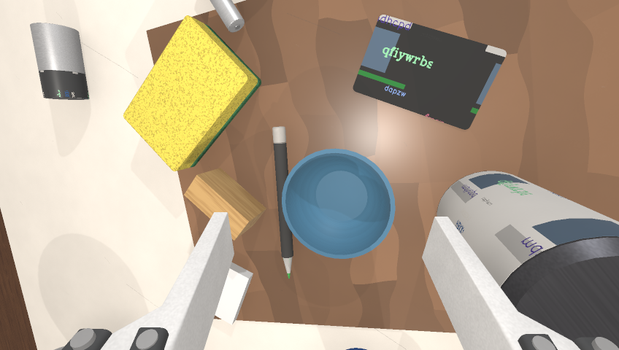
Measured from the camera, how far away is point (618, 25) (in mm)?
164

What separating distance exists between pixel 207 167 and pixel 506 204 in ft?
0.734

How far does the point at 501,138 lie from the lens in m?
0.190

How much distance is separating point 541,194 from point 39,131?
44.2cm

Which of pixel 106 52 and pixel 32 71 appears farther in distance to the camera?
pixel 32 71

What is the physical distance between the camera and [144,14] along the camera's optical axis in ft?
0.802

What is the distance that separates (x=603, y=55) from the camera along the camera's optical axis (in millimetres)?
168

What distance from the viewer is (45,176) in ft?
1.033

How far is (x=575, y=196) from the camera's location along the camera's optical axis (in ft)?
0.608

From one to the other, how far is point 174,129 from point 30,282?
332mm

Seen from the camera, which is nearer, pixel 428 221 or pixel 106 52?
pixel 428 221

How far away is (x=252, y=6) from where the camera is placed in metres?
0.217

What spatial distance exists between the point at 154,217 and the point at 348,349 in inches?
8.92

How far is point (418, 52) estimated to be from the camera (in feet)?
0.631

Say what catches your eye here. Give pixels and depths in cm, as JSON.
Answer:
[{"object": "sponge", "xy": [190, 95], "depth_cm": 21.5}, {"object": "bowl", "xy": [338, 203], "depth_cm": 22.5}, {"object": "can", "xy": [541, 251], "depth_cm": 9.1}, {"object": "battery", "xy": [60, 61], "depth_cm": 24.5}, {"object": "card", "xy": [428, 71], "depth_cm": 19.3}, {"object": "pen", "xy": [280, 180], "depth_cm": 22.7}]

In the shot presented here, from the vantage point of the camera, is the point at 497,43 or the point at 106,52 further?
the point at 106,52

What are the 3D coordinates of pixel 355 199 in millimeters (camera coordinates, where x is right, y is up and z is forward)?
(36, -19, 220)

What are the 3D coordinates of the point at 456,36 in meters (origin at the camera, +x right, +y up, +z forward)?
(0.097, 0.091, 0.185)
